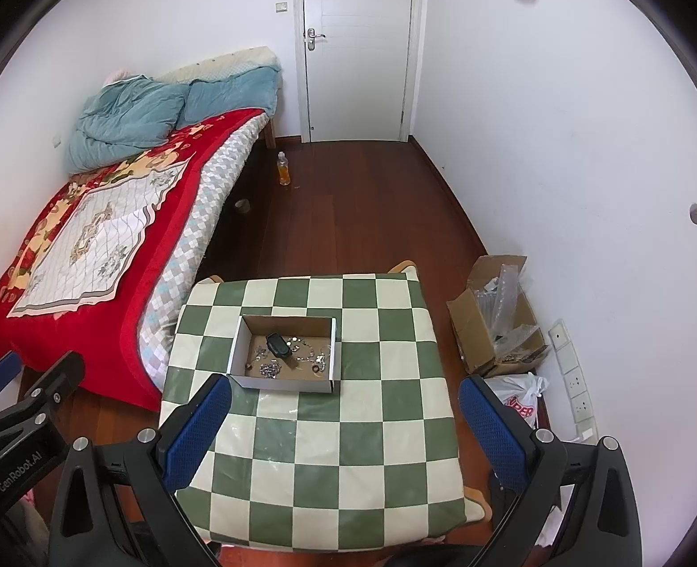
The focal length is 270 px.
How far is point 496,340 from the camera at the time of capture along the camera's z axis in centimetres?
91.9

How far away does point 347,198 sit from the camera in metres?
1.59

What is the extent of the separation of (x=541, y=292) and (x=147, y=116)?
233.0 cm

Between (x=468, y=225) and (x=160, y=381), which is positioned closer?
(x=160, y=381)

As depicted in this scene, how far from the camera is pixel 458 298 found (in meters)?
0.96

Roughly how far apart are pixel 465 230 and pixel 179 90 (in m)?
2.13

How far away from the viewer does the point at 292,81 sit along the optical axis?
1678 mm

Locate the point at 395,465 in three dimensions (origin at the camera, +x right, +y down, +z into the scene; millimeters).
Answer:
(79, 301, 380)

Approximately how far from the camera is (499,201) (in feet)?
3.49

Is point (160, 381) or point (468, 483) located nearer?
point (160, 381)

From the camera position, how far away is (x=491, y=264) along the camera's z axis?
0.89 metres

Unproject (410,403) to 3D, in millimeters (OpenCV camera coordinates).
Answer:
(112, 214, 450)

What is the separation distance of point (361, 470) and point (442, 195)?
1.67 m

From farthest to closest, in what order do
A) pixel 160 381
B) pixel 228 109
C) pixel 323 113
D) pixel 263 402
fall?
pixel 323 113 > pixel 228 109 > pixel 160 381 > pixel 263 402

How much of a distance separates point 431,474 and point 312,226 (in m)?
1.27

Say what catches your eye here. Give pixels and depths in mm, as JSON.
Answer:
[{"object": "black pouch", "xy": [276, 343], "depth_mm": 471}, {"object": "red blanket", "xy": [163, 240], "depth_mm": 654}, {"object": "green-and-cream checkered table", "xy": [347, 441], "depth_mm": 408}, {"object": "plastic bag", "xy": [520, 396], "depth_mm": 633}, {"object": "open cardboard box", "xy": [498, 316], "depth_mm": 924}, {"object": "shallow cardboard box", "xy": [244, 327], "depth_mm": 491}]

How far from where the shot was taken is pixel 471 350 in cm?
86.3

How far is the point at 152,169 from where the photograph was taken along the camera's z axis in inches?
40.08
